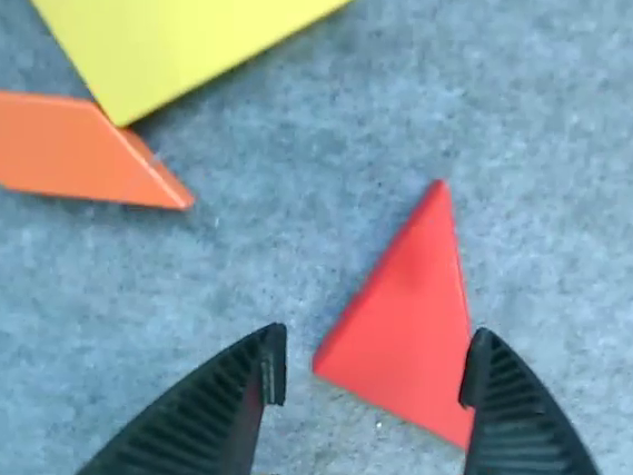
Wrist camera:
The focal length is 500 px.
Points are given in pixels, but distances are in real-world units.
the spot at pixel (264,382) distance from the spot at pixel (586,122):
10.1 centimetres
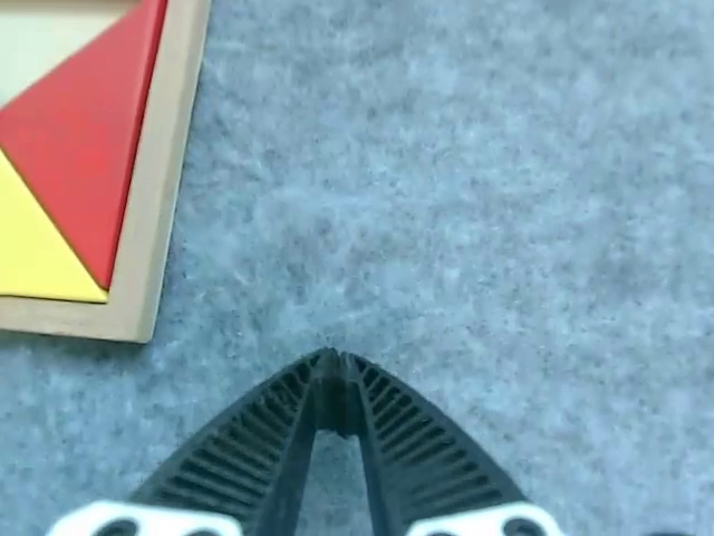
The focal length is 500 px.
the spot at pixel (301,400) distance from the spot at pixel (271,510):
2.6 centimetres
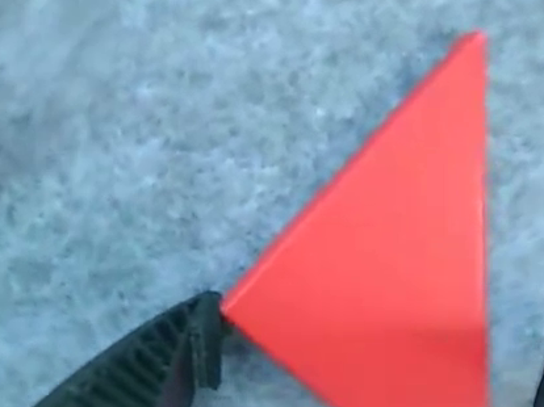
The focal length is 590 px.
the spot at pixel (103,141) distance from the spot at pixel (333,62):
4.4 centimetres
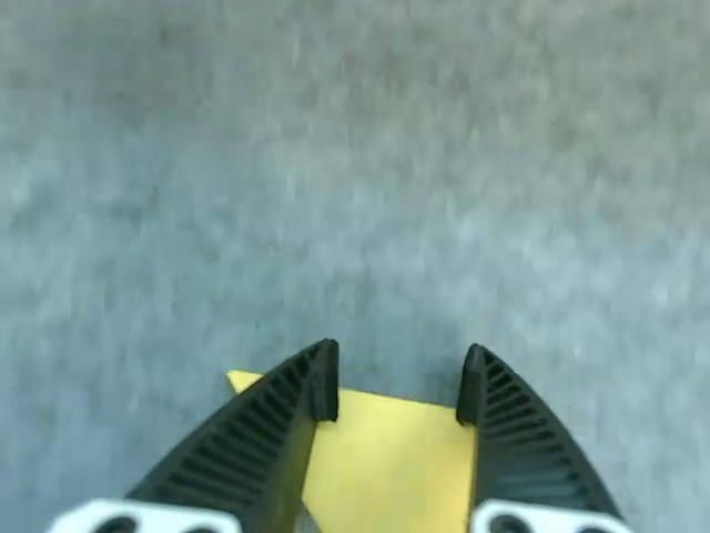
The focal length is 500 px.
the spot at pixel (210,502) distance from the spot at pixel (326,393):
3.7 centimetres
